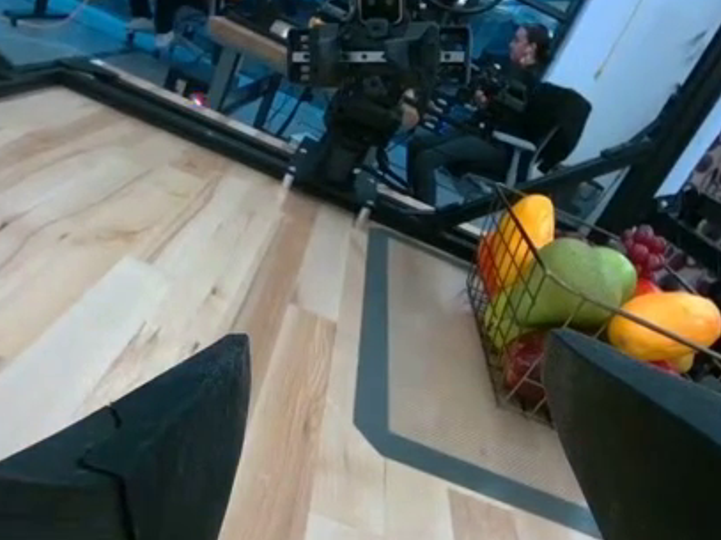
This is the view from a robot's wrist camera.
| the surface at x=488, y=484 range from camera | 38.5 cm |
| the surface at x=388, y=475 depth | 35.0 cm |
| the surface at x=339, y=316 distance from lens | 49.4 cm |
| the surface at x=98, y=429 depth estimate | 6.8 cm |
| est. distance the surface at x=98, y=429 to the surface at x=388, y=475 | 30.5 cm |
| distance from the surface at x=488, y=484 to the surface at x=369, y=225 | 40.6 cm |
